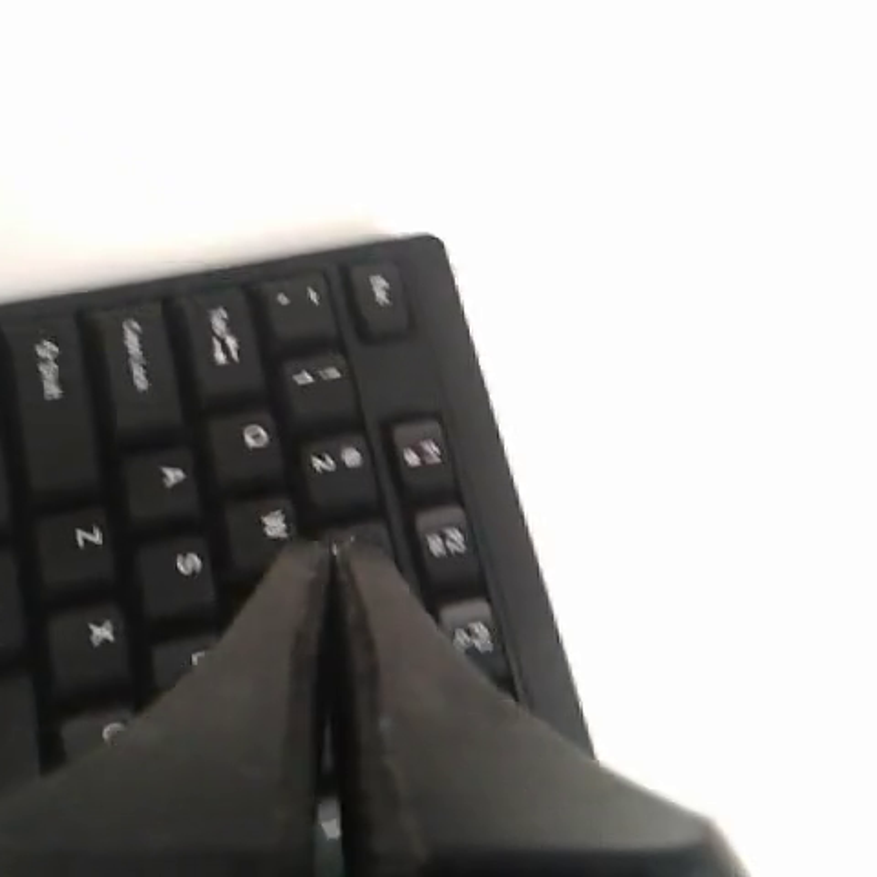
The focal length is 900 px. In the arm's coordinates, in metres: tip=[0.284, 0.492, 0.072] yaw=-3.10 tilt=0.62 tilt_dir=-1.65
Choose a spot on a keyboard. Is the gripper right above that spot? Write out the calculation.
Keyboard: at (84, 470)
Where the gripper would land: (285, 649)
Error right in the image: about -0.045 m
Error up in the image: about 0.036 m
Image right, in the arm's axes = (cos(yaw), sin(yaw)) = (cos(-3.10), sin(-3.10)) = (-0.999, -0.042)
Image up, in the arm's axes = (-sin(yaw), cos(yaw)) = (0.042, -0.999)
Move = error right * image right + error up * image up = -0.045 * (-0.999, -0.042) + 0.036 * (0.042, -0.999) = (0.046, -0.034) m
Goal = tip + move = (0.284, 0.492) + (0.046, -0.034) = (0.330, 0.458) m
Length of the move = sqrt(0.046^2 + (-0.034)^2) = 0.057 m
Lined up (within 0.02 m)? 0.057 >= 0.02, so no
